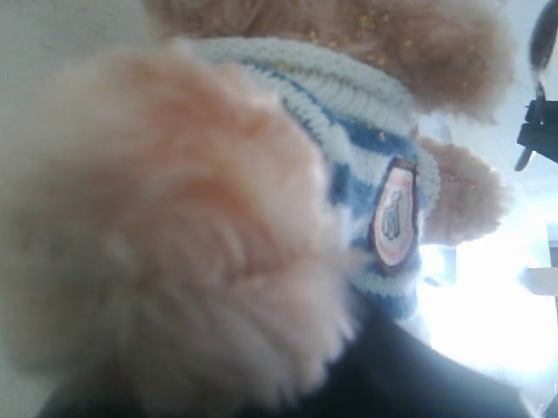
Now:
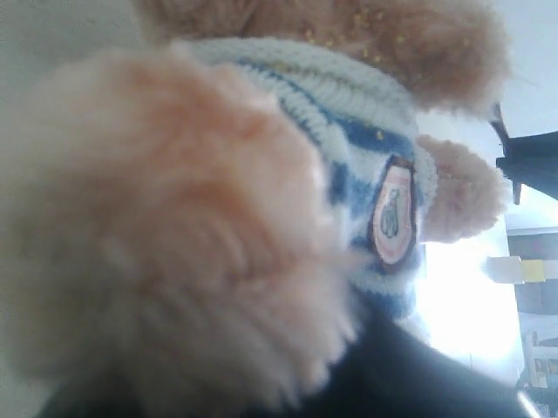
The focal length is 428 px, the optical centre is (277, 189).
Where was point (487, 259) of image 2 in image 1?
[525, 269]
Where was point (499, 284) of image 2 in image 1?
[537, 296]
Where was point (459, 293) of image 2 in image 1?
[492, 303]
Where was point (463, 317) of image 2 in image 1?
[496, 328]
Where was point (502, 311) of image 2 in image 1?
[541, 324]
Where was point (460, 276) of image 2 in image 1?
[494, 286]
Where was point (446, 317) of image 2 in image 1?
[478, 326]
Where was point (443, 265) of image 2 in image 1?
[475, 273]
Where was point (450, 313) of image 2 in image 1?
[482, 322]
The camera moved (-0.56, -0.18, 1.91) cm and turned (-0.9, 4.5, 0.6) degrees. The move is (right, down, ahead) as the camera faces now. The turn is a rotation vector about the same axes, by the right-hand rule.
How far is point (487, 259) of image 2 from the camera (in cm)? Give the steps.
In image 1: (525, 269)
Lens distortion: small
Without the rotation = (525, 269) rotated by (0.9, -4.5, -0.6) degrees = (482, 257)
Disparity in x = 482 - 487 = -5 px, too small to triangulate
Depth: about 120.8 cm
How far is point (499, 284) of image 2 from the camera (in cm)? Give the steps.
In image 1: (537, 296)
Lens distortion: small
Without the rotation = (537, 296) rotated by (0.9, -4.5, -0.6) degrees = (493, 282)
Disparity in x = 493 - 499 = -6 px, too small to triangulate
Depth: about 130.8 cm
